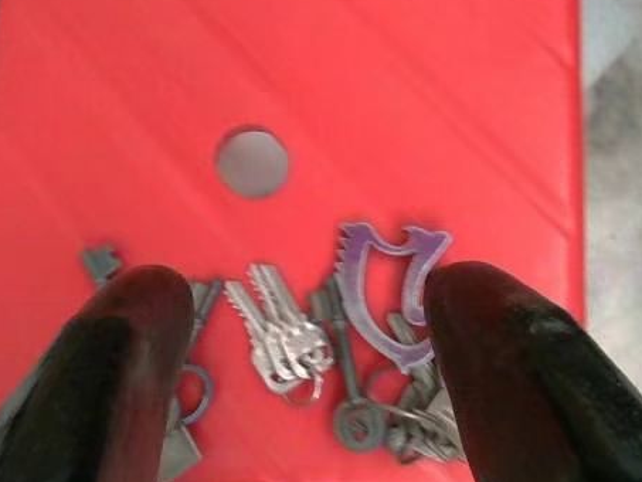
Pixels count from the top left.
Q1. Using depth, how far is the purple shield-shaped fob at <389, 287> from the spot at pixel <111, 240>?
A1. about 11.5 cm

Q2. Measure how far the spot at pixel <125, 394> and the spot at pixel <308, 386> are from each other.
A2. about 16.0 cm

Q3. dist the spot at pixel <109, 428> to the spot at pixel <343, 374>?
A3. about 16.6 cm

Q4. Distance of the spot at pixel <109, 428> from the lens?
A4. about 5.9 cm

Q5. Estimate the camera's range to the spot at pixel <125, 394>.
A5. about 6.4 cm

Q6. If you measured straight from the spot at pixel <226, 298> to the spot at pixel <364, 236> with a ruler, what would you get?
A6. about 6.0 cm

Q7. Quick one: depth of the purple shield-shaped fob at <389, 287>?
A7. about 22.4 cm

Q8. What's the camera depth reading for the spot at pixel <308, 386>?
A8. about 21.9 cm

